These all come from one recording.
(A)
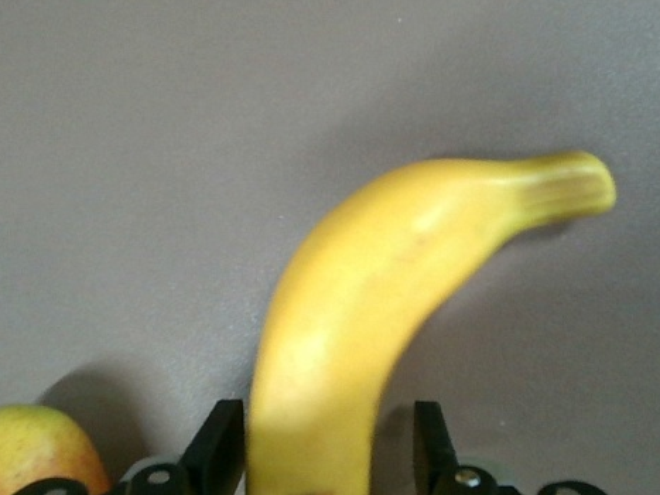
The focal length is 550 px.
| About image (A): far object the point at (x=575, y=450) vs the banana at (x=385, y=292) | the point at (x=575, y=450) |
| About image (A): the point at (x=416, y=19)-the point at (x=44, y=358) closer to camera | the point at (x=416, y=19) |
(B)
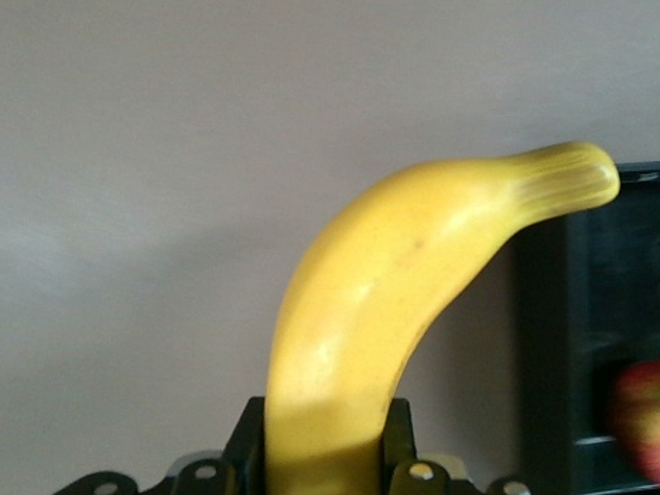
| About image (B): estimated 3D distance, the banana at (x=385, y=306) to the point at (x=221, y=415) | 261mm |
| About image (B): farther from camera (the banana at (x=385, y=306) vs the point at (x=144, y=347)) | the point at (x=144, y=347) |
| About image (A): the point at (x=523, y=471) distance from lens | 156mm |
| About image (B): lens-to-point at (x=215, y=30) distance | 331mm |
